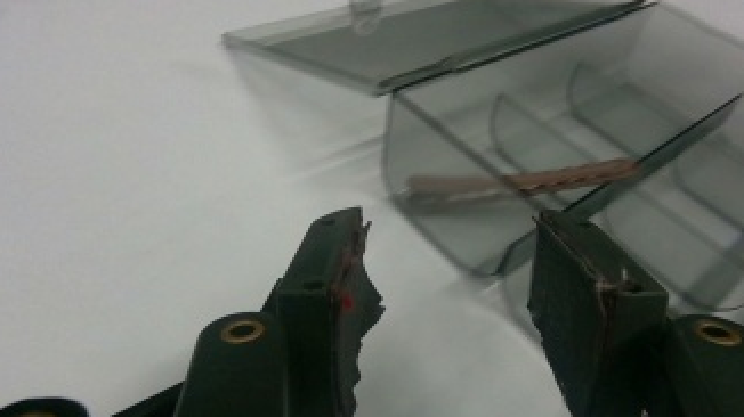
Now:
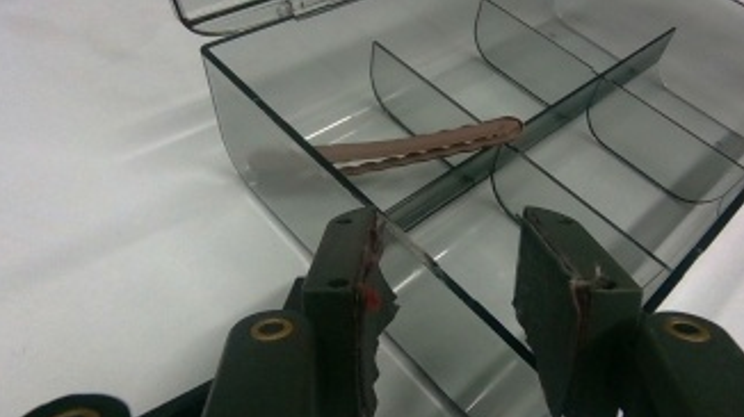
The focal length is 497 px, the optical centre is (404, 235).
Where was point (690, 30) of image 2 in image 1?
out of view
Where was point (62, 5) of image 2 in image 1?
[223, 55]
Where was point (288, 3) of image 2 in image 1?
[450, 59]
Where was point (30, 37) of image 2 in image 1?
[202, 79]
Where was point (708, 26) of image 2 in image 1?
out of view
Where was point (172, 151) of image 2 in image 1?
[330, 176]
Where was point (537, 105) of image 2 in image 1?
[625, 154]
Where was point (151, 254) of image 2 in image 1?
hidden
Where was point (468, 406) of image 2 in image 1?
hidden
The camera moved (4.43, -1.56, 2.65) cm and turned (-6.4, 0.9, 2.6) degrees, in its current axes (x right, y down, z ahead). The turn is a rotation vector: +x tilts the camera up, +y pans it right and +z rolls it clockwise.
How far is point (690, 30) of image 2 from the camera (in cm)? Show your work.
Same point in image 1: out of view, so can't triangulate
Depth by eye ≈ 20.4 cm
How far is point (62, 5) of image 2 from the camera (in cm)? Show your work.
Same point in image 1: (223, 55)
Lens distortion: small
With the camera's turn undone = (223, 55) rotated by (6.4, -0.9, -2.6) degrees = (195, -3)
Parallax in x = 195 - 62 = 133 px
Pixels from centre = 195 - 404 = -209 px
Depth = (focal length × move right - pixels from centre × move ahead) / parallax = (497 × 4.43 - (-209) × 2.65) / 133 = (2201.71 - (-553.85)) / 133 = 2755.56 / 133 = 20.7 cm
